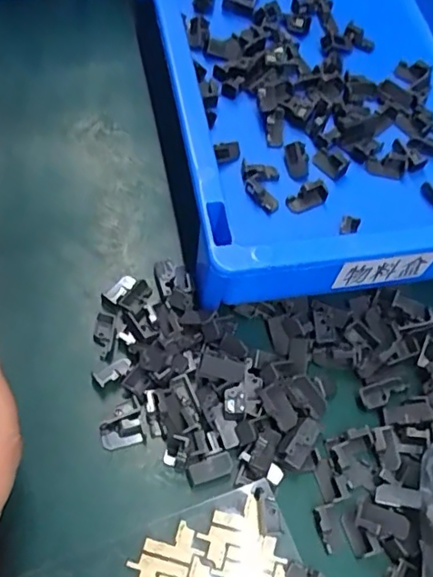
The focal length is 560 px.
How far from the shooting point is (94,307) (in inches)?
11.87

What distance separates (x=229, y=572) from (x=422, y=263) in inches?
7.12

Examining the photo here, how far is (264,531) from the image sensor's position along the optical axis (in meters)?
0.247

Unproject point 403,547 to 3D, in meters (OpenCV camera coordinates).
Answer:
(0.084, 0.117, 0.246)

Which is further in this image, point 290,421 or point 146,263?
point 146,263

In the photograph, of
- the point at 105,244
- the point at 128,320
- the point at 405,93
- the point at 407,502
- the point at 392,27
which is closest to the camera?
the point at 407,502

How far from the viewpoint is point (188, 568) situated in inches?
9.43

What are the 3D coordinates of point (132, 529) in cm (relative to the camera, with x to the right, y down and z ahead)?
(-3.9, 11.1, 24.5)

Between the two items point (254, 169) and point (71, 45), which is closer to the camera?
point (254, 169)

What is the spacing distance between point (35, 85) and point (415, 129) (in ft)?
0.796

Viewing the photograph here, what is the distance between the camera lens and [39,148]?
35.8 cm

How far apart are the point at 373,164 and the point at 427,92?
0.074 metres

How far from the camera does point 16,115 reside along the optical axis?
367mm

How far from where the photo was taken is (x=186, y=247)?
33.0cm

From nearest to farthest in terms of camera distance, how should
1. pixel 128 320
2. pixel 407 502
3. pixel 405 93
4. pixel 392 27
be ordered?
1. pixel 407 502
2. pixel 128 320
3. pixel 405 93
4. pixel 392 27

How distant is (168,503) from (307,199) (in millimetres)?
185

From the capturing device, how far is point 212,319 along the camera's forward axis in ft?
0.938

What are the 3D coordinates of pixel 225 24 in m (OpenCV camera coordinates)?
(0.004, -0.175, 0.406)

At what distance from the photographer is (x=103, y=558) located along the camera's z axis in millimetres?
238

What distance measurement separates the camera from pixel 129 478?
0.258 m

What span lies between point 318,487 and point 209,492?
5.4 centimetres

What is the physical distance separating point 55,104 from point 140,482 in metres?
0.253

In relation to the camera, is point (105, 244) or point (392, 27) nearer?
point (105, 244)
